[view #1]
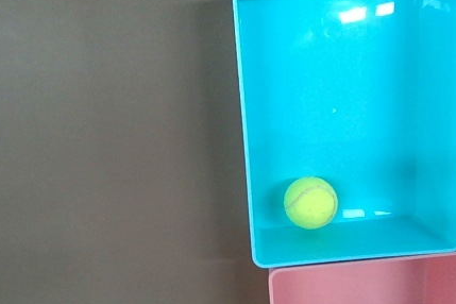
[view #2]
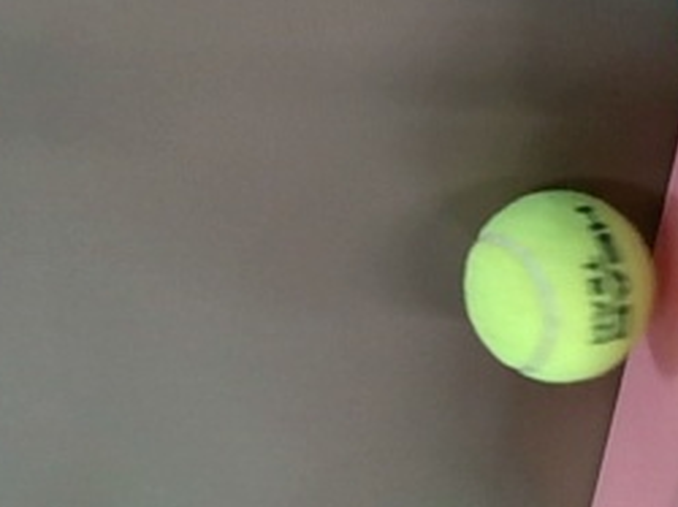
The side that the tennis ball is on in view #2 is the right.
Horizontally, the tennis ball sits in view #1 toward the right.
